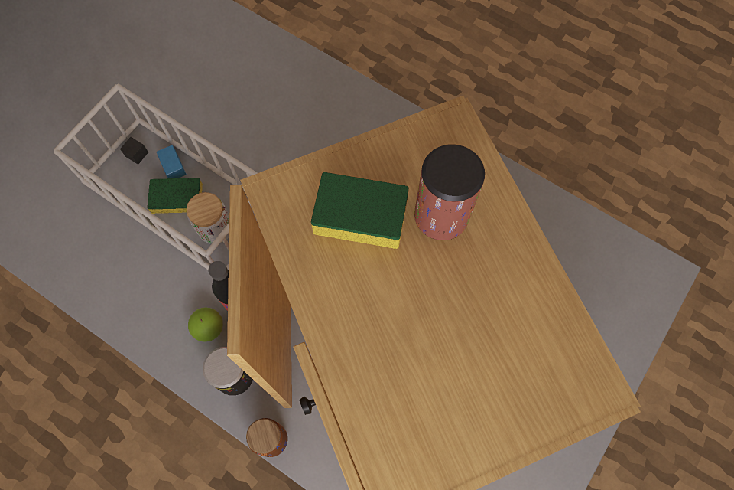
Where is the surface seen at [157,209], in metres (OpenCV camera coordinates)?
(-0.438, -0.074, 1.360)

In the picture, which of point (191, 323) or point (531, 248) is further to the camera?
point (191, 323)

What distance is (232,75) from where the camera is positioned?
1.498 meters

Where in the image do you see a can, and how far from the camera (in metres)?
[225, 373], 1.153 metres

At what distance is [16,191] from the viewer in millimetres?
1397

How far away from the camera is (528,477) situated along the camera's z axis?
1.196 m

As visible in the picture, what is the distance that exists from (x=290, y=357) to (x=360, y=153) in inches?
22.07

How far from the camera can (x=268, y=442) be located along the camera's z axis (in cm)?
111.5

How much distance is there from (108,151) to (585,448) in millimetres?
1152

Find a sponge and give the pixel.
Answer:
(359, 210)

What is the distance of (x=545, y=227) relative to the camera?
136.7 centimetres

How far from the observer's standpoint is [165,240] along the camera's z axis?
1348 mm

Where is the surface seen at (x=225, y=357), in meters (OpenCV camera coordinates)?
(-0.254, 0.201, 1.163)

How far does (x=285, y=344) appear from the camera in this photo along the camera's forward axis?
3.880ft

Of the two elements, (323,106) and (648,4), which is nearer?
(323,106)

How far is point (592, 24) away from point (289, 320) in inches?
75.97

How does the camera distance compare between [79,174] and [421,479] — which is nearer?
[421,479]

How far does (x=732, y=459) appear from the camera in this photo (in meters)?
1.985

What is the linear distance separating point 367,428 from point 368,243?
212 mm
